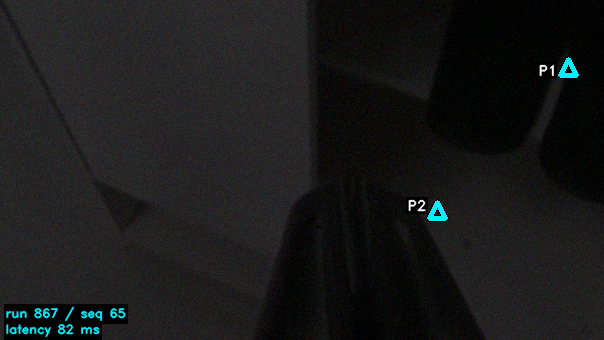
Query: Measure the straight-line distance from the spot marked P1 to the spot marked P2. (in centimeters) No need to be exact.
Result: 27 centimetres
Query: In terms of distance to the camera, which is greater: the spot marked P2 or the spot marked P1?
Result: The spot marked P2
